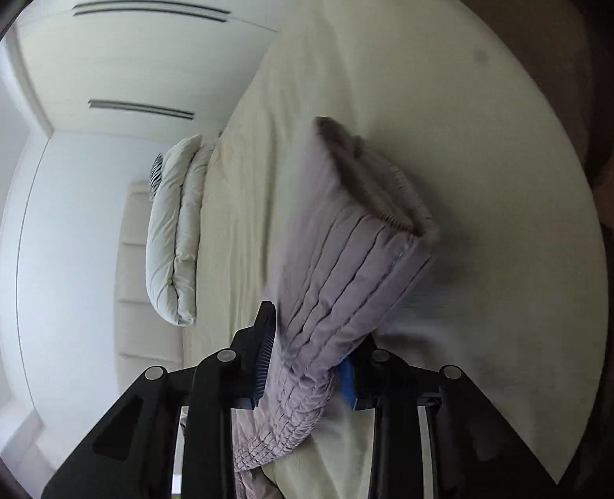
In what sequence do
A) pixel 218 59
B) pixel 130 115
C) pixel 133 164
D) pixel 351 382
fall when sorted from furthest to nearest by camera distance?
pixel 133 164 → pixel 130 115 → pixel 218 59 → pixel 351 382

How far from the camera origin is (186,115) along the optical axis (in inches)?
58.40

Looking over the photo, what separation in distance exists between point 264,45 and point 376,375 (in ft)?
4.879

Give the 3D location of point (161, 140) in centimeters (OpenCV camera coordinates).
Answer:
(-134.4, -100.6, 180.3)

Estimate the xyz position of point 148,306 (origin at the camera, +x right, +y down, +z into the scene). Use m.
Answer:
(-1.268, 0.455, 1.619)

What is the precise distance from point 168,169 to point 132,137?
4.089 feet

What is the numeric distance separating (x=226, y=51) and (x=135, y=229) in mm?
1514

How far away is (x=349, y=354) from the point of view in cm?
7.8

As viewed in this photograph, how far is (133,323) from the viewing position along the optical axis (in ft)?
5.097

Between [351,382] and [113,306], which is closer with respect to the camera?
[351,382]

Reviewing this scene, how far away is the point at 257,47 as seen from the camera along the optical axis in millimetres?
978

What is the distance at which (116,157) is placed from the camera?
1.624m

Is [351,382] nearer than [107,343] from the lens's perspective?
Yes

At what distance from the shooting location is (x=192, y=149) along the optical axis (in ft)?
3.727

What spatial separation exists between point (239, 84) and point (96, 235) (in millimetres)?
1678

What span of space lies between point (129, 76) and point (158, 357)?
213.4 cm

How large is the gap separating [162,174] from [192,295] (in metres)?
0.682

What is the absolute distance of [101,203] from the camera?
1.539 m

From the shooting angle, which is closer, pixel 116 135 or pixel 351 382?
pixel 351 382

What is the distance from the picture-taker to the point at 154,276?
1000mm

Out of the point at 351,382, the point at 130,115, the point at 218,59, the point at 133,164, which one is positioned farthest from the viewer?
the point at 133,164

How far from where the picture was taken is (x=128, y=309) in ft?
5.081

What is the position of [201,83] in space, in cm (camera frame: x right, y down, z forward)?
(-67.1, -107.0, 119.4)
